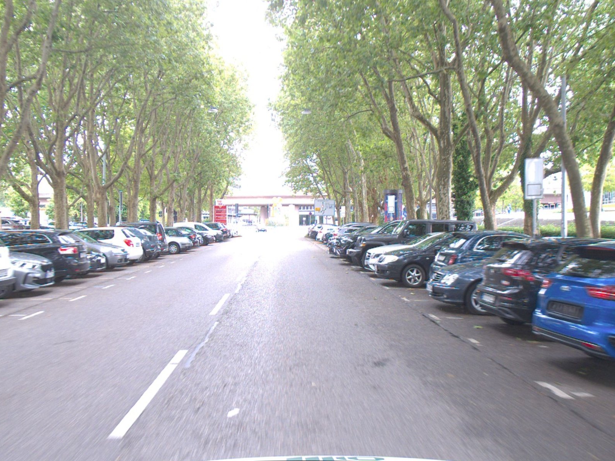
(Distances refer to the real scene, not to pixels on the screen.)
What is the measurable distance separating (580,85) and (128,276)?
89.3 feet

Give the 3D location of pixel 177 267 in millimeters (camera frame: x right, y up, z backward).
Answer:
(-4854, -1334, -23191)

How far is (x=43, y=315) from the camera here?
1126 cm

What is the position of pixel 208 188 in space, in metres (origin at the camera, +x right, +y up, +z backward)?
(-12.72, 5.18, -79.61)

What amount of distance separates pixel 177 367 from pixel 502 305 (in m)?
4.91

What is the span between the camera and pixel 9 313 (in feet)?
38.0

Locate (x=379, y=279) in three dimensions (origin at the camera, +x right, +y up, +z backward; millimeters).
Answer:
(2106, -1388, -18370)

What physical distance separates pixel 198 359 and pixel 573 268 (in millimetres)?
4453

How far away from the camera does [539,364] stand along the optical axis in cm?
726

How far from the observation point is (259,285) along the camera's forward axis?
15.9 meters

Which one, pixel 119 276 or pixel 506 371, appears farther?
pixel 119 276

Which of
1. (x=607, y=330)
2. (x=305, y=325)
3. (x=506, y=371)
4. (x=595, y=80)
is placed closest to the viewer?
(x=607, y=330)

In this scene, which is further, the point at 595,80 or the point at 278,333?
the point at 595,80

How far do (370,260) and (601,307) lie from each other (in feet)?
42.2

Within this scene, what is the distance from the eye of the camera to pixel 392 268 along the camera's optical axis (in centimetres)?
1634

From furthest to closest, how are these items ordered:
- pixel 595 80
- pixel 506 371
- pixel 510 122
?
1. pixel 510 122
2. pixel 595 80
3. pixel 506 371

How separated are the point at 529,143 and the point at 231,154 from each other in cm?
4716

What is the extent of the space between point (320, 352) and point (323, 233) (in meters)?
43.7

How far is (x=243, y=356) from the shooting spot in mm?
7385

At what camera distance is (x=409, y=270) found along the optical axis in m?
16.2

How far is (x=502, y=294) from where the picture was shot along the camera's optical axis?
362 inches

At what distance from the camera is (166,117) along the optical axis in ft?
171

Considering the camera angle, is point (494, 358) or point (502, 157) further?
point (502, 157)
